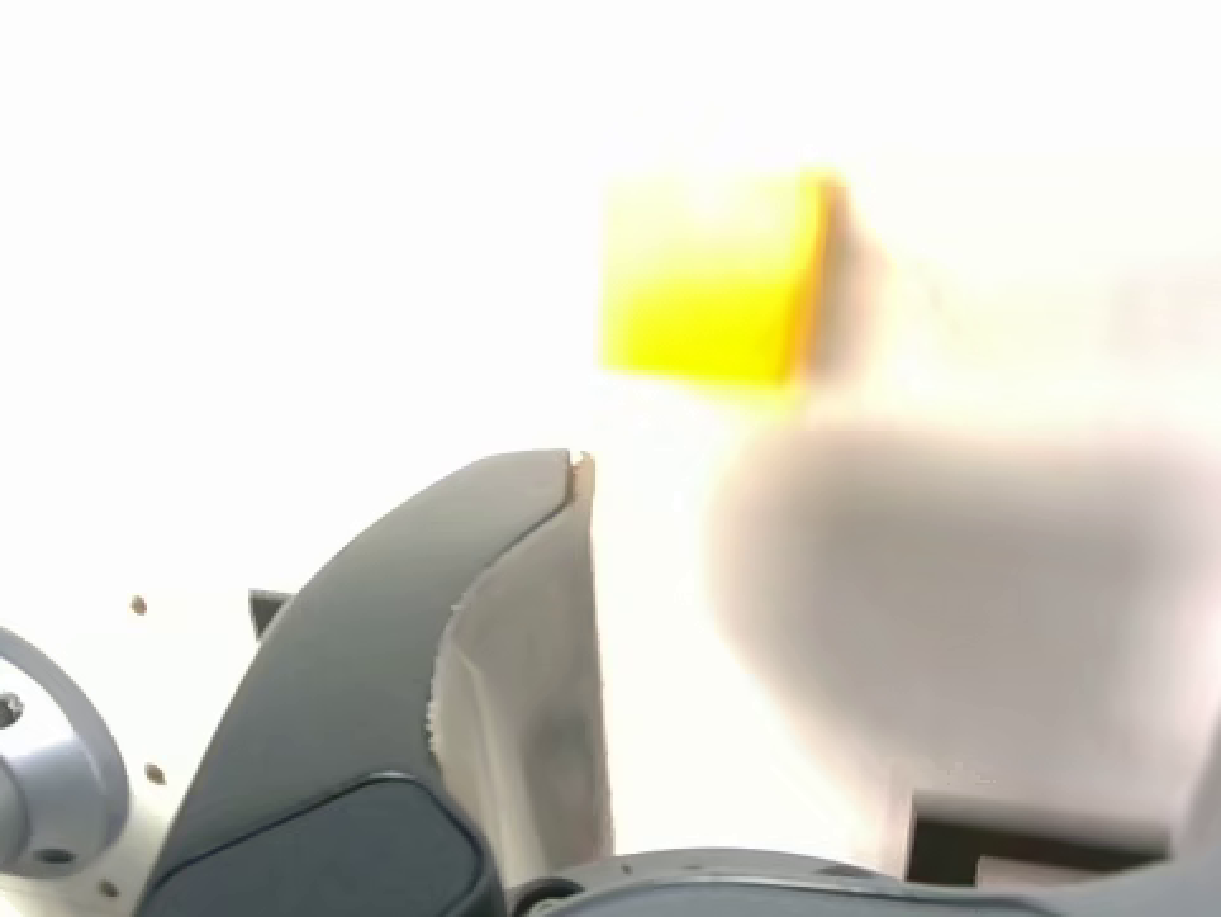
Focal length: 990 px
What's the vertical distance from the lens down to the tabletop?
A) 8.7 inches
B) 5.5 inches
A
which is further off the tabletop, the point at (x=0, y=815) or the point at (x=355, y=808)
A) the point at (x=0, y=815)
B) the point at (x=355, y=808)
B
